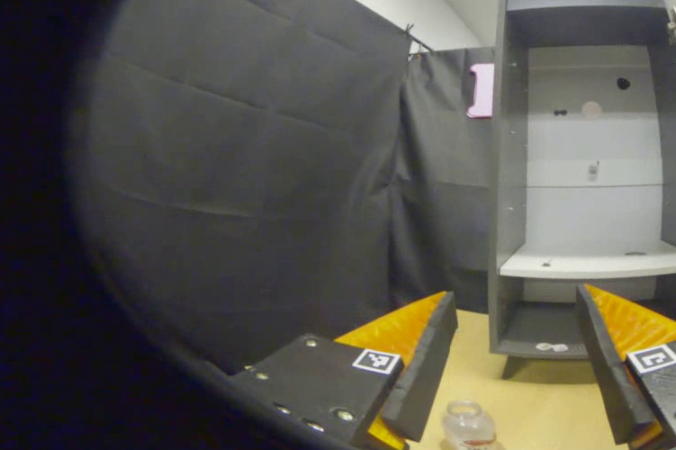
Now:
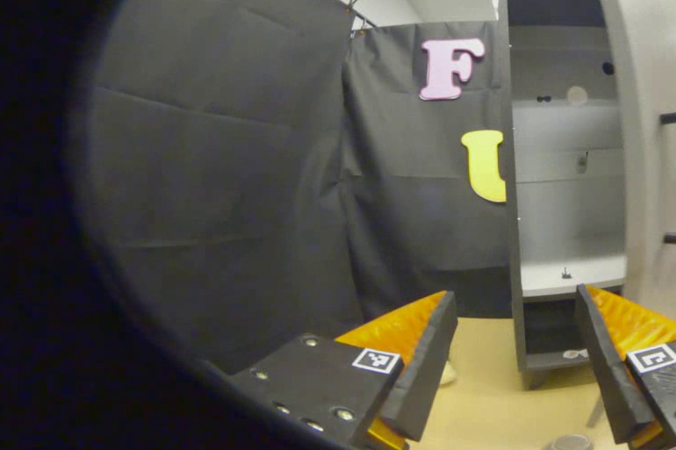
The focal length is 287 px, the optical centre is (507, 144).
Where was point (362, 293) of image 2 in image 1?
[393, 282]
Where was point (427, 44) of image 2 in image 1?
[474, 67]
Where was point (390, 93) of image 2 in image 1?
[441, 110]
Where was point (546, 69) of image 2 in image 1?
[562, 86]
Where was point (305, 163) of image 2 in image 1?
[360, 164]
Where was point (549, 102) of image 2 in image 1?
[565, 115]
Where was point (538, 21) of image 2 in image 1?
[550, 43]
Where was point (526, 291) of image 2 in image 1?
[502, 269]
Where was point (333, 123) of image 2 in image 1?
[389, 134]
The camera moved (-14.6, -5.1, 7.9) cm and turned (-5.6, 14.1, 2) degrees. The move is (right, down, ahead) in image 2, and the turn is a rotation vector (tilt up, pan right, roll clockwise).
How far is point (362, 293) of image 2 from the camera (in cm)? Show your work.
Match in image 1: (393, 282)
Lens distortion: too large to triangulate
Estimated depth ≈ 92.3 cm
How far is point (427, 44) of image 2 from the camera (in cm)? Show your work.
Match in image 1: (474, 67)
Lens distortion: too large to triangulate
Estimated depth ≈ 120.5 cm
